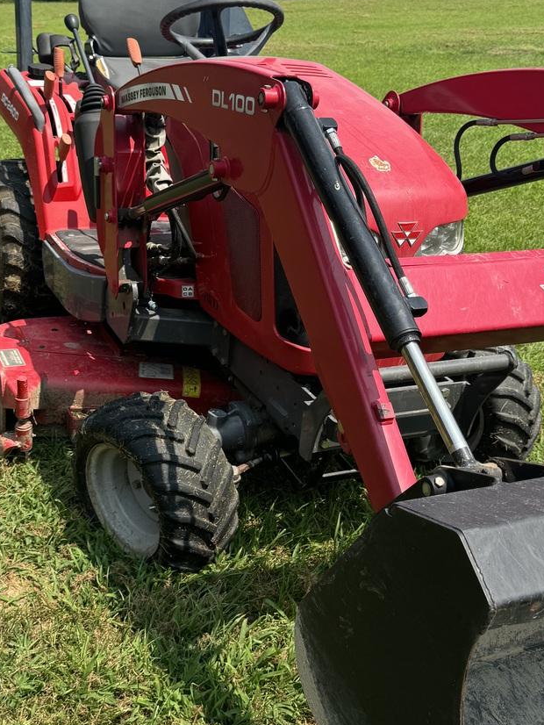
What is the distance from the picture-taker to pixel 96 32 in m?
4.62

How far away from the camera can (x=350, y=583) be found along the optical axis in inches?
72.3

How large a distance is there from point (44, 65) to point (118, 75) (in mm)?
538

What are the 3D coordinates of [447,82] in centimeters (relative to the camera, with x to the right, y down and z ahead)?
(59, -94, 337)

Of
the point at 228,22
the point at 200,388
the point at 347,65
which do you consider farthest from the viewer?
the point at 347,65

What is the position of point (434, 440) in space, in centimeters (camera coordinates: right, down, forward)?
(50, 24, 312)

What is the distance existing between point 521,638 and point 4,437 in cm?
206

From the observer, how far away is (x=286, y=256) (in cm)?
239

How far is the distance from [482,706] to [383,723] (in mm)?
290

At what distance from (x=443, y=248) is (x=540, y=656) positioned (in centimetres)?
133

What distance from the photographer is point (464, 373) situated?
3009 millimetres

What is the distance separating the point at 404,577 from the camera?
1.71 metres

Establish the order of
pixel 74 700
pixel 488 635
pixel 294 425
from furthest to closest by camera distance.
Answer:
pixel 294 425
pixel 74 700
pixel 488 635

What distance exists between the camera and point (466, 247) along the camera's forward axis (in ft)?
21.4

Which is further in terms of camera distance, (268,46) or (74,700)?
(268,46)

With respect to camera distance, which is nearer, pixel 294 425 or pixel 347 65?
pixel 294 425

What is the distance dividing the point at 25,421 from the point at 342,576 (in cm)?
191

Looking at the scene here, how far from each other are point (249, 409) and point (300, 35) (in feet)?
57.0

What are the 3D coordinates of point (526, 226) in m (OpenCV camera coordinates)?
(1.74, -0.93, 6.92)

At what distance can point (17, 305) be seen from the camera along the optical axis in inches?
175

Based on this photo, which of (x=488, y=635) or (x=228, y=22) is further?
(x=228, y=22)

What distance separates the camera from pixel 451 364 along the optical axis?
293 centimetres

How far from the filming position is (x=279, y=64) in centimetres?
282
